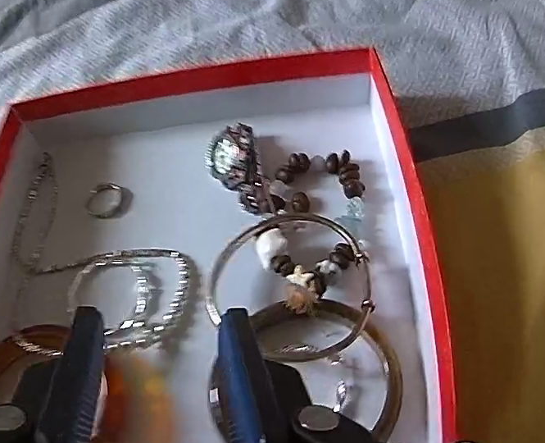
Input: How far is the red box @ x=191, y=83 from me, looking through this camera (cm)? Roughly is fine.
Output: It's 26 centimeters away.
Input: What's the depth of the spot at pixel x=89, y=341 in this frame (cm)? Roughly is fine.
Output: The spot at pixel x=89, y=341 sits about 10 centimeters away.
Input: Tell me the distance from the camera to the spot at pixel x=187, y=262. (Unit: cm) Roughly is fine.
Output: Somewhere near 23 centimeters.
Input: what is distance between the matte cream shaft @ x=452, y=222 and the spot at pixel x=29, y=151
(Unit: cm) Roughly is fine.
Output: I don't see the matte cream shaft anywhere in the frame.
